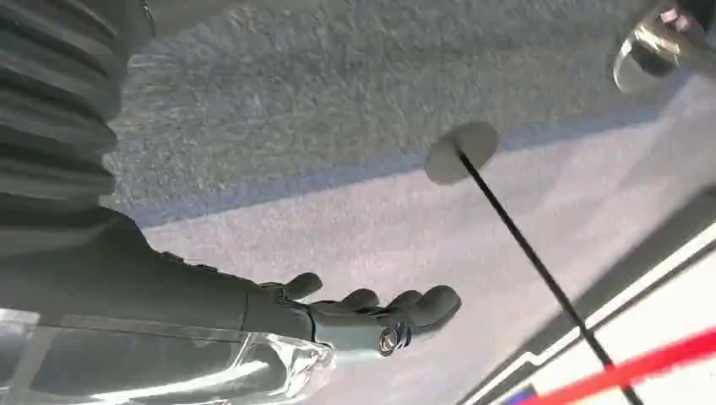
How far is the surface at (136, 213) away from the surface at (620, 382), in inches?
approx. 47.2 in
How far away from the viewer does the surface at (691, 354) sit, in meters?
approx. 0.502 m
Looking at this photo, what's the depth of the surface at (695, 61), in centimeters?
approx. 115.8 cm
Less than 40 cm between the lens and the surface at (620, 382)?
no
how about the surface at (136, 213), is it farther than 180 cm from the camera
no
